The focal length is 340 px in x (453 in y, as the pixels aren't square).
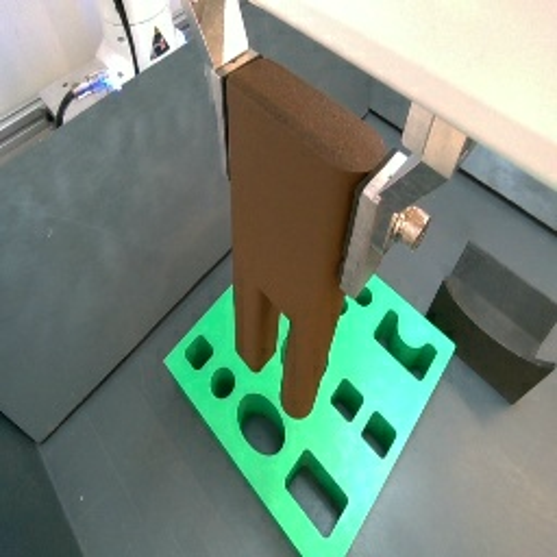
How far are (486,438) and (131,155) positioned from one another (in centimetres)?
48.0

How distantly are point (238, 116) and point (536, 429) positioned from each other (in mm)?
427

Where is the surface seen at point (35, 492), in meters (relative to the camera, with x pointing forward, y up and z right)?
(0.337, -0.159, -0.236)

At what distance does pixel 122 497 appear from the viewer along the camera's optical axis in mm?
360

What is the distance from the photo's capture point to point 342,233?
12.8 cm

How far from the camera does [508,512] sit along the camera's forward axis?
34.3cm

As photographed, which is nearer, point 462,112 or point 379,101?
point 462,112

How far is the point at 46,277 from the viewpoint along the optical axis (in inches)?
14.63

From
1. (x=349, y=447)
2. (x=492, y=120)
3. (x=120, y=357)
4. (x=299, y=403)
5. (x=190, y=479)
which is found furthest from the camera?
(x=120, y=357)

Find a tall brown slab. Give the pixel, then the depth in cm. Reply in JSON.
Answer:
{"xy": [288, 220], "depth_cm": 14.3}

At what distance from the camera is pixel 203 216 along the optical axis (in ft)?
1.56

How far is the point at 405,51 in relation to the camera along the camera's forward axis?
71 millimetres

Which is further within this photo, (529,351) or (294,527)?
(529,351)

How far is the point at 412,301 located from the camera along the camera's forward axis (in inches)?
17.93

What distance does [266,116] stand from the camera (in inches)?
4.99

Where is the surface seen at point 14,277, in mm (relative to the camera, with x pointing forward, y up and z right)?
(352, 3, -269)

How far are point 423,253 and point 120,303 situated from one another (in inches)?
16.27

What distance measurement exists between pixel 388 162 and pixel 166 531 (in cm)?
35.2
